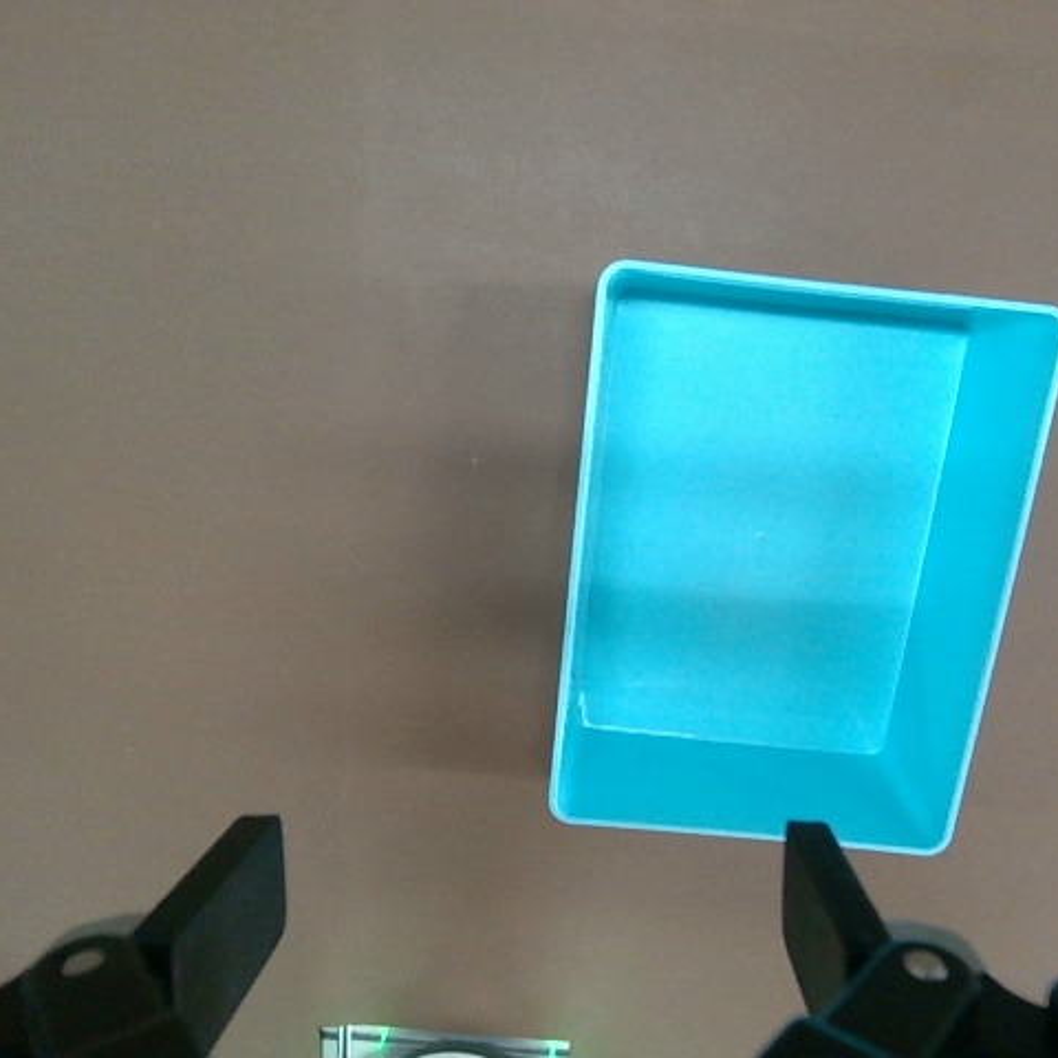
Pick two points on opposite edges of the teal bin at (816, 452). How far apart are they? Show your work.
True size ~ 26.1 cm
Opposite edges: (575, 539), (1011, 582)
Size in pixels = sqrt((1011 - 575)**2 + (582 - 539)**2) = 438 px
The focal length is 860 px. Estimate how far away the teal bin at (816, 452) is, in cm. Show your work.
Distance from the camera = focal length * true size / size in pixels = 860 * 26.1 / 438 = 51.2 cm
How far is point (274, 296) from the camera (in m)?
0.525
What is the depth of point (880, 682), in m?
0.587
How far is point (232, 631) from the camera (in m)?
0.583
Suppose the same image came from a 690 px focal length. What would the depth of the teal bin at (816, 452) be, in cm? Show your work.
Distance from the camera = focal length * true size / size in pixels = 690 * 26.1 / 438 = 41.1 cm
